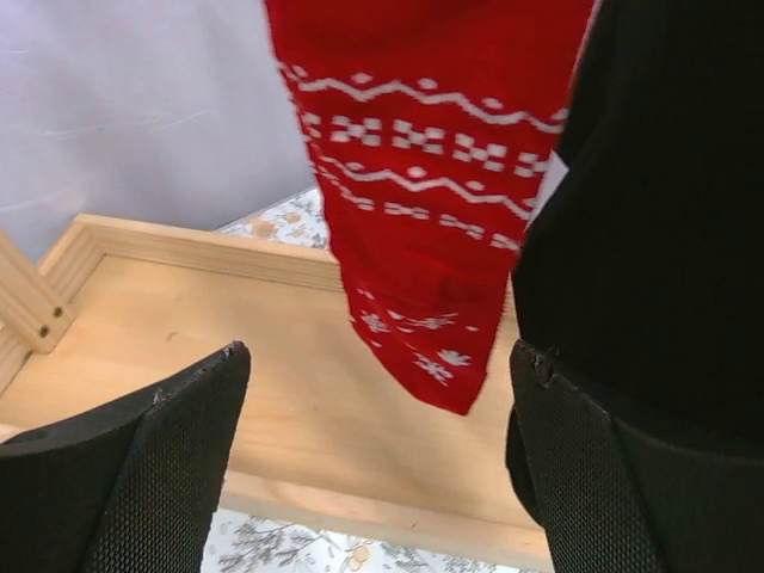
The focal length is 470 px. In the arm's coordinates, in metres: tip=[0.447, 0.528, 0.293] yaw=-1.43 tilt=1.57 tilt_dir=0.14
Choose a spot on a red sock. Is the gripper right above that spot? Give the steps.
Red sock: pixel (431, 100)
Going straight down, the gripper lands at: (373, 533)
Gap right in the image ≈ 0.012 m
Gap up in the image ≈ 0.026 m
Image right, in the arm's axes = (cos(yaw), sin(yaw)) = (cos(-1.43), sin(-1.43)) = (0.140, -0.990)
Image up, in the arm's axes = (-sin(yaw), cos(yaw)) = (0.990, 0.140)
Move = gap right × image right + gap up × image up = 0.012 × (0.140, -0.990) + 0.026 × (0.990, 0.140) = (0.027, -0.008) m
Goal = tip + move = (0.447, 0.528) + (0.027, -0.008) = (0.474, 0.520) m
Distance to move = √(0.027² + (-0.008)²) = 0.028 m
Lined up (within 0.02 m)? 0.028 ≥ 0.02, so no
